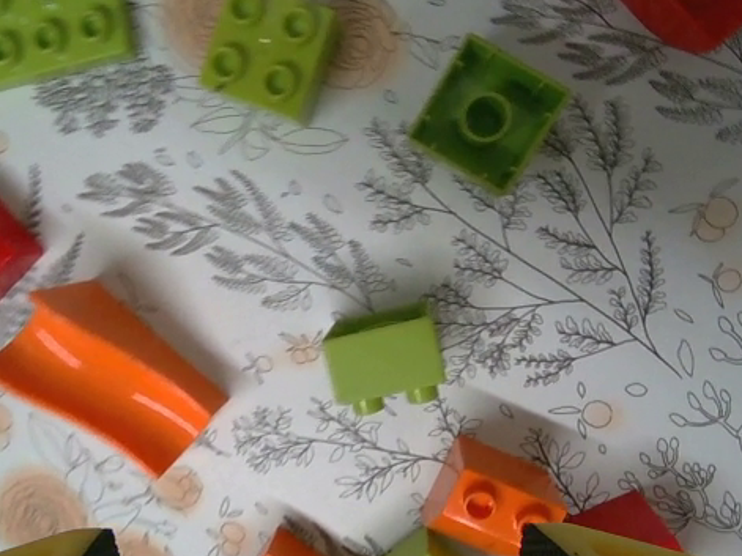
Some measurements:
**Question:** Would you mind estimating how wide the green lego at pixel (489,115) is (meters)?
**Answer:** 0.031 m

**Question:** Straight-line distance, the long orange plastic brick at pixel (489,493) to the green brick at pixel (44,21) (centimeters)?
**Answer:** 19.6 cm

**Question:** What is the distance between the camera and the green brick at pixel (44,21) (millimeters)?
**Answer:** 191 mm

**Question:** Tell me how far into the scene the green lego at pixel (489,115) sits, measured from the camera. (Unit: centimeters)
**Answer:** 16.7 cm

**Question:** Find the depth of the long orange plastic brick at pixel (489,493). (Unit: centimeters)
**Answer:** 17.1 cm

